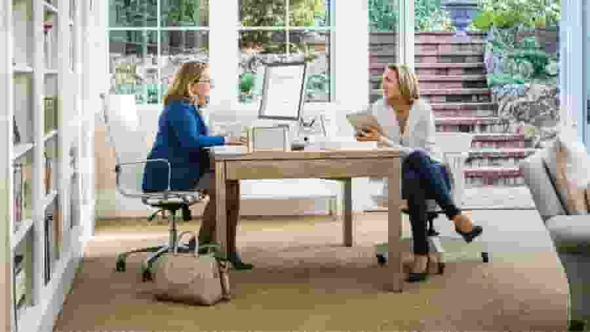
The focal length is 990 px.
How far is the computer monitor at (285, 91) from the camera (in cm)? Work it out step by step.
Edges: (282, 63), (282, 119)
Actual size: about 29.4 cm
Apparent size = 119 - 63 = 56 px
Distance from the camera = focal length * actual size / apparent size = 990 * 29.4 / 56 = 519.8 cm
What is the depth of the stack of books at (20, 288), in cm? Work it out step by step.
Edges: (17, 254), (17, 315)
Actual size: about 21.4 cm
Apparent size = 315 - 254 = 61 px
Distance from the camera = focal length * actual size / apparent size = 990 * 21.4 / 61 = 347.3 cm
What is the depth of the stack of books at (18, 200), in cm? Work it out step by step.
Edges: (16, 163), (17, 229)
Actual size: about 22.6 cm
Apparent size = sqrt((17 - 16)^2 + (229 - 163)^2) = 66 px
Distance from the camera = focal length * actual size / apparent size = 990 * 22.6 / 66 = 339.0 cm
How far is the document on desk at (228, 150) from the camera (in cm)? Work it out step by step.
Edges: (209, 150), (247, 149)
Actual size: about 18.0 cm
Apparent size = sqrt((247 - 209)^2 + (150 - 149)^2) = 38 px
Distance from the camera = focal length * actual size / apparent size = 990 * 18.0 / 38 = 468.9 cm
